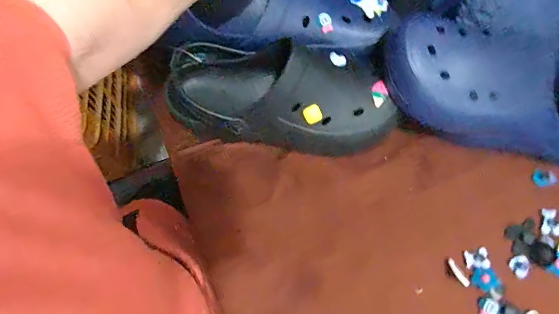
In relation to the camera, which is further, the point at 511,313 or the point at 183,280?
the point at 511,313

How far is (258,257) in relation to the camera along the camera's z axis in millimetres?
419

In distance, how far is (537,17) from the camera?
16.59 inches

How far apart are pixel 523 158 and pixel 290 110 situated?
289mm

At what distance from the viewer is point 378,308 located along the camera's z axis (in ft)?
1.281

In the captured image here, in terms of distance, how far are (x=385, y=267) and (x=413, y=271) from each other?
30 millimetres

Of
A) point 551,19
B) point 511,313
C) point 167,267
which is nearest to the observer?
point 167,267

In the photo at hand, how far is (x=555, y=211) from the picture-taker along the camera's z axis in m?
0.421

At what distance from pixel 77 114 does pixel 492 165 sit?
440 millimetres

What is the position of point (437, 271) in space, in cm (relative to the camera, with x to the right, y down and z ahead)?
(17.3, 12.5, 40.1)

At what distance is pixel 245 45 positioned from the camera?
428 millimetres

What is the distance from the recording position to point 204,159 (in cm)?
45.0

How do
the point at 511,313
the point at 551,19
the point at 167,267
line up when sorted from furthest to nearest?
the point at 551,19 → the point at 511,313 → the point at 167,267

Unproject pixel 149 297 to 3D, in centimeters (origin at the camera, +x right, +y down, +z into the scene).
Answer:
(-9.7, 10.6, 27.6)

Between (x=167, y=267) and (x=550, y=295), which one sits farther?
(x=550, y=295)

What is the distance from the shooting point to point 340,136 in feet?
1.352

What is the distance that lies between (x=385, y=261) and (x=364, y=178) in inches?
3.86

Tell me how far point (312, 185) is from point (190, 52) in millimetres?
212

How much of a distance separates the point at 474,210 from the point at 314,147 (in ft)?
0.653

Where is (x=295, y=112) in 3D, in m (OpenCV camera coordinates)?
(0.018, -0.049, 0.403)

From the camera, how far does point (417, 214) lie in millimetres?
427

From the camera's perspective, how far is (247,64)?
439 millimetres

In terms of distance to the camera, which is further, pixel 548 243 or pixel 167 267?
pixel 548 243
